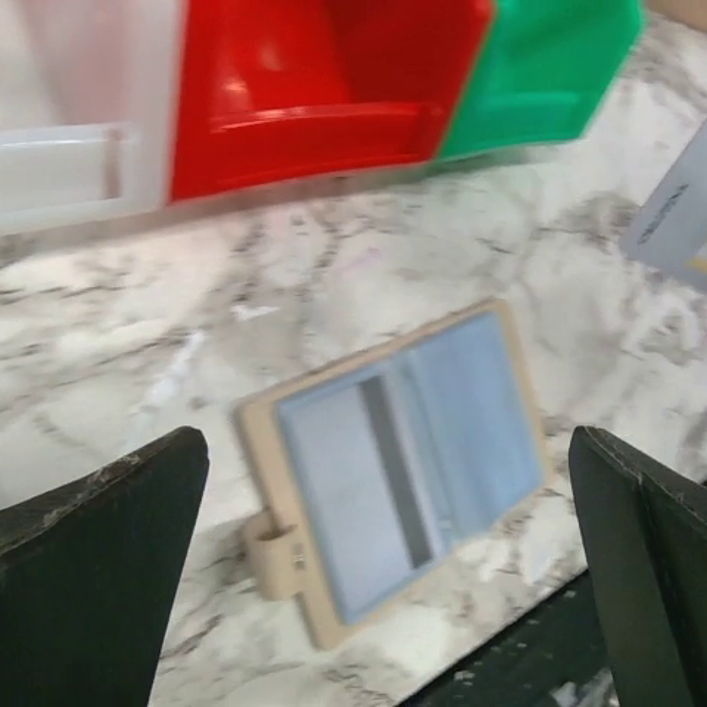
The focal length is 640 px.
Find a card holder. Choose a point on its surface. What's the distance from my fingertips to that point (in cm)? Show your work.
Where the fingertips would meet: pixel (390, 442), depth ≈ 14.9 cm
Card holder: pixel (395, 449), depth ≈ 27.5 cm
Ahead = object depth - fingertip depth = 27.5 - 14.9 = 12.6 cm
Right of the fingertips ≈ -0.4 cm
Down from the fingertips ≈ 1.9 cm
Distance = sqrt(ahead^2 + right^2 + down^2) = sqrt(12.6^2 + (-0.4)^2 + 1.9^2) = 12.7 cm
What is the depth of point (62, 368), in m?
0.20
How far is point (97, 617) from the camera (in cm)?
9.6
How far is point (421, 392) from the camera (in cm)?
29.2
